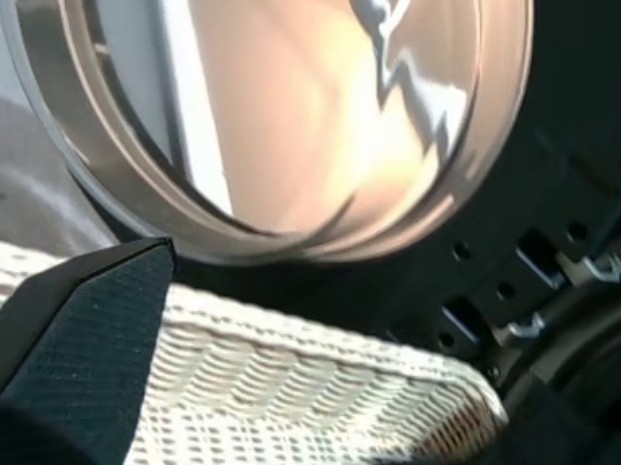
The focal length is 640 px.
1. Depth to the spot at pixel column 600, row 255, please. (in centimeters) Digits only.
32
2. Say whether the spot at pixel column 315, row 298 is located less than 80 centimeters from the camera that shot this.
yes
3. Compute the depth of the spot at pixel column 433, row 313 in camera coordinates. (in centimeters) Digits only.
36
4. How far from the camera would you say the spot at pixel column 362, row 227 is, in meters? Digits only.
0.35
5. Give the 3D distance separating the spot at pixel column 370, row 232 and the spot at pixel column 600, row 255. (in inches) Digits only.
5
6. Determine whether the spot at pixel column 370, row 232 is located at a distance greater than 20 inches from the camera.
no
